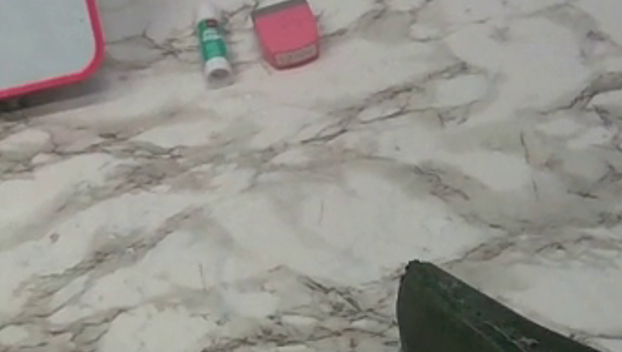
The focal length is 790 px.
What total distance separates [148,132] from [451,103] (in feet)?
0.69

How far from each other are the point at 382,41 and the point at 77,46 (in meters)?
0.22

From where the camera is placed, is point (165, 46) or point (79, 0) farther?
point (165, 46)

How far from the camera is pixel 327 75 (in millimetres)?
574

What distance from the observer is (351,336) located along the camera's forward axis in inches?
17.25

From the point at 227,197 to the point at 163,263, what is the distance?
0.200ft

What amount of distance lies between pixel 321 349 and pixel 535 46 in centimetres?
26.6

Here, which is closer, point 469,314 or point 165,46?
point 469,314

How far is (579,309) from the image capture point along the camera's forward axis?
433mm

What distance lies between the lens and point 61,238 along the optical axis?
1.666ft

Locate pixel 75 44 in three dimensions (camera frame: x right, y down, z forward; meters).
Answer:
(-0.173, -0.096, 0.562)

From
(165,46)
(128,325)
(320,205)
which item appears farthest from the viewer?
(165,46)

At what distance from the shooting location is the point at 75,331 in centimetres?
46.0

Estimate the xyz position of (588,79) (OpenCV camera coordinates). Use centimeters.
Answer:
(17.5, -6.2, 53.9)

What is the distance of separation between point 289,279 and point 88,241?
0.14m

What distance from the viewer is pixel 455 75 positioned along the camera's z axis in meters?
0.56

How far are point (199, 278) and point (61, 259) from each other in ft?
0.32

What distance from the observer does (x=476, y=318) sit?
11.4 centimetres

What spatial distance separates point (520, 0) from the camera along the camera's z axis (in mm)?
595

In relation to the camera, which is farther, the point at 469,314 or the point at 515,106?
the point at 515,106

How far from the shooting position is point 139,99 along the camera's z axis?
23.02 inches

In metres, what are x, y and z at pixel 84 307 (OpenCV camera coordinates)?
(-0.139, 0.080, 0.469)

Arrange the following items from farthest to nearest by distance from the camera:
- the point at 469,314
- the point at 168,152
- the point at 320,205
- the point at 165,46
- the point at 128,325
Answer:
the point at 165,46 > the point at 168,152 > the point at 320,205 > the point at 128,325 > the point at 469,314
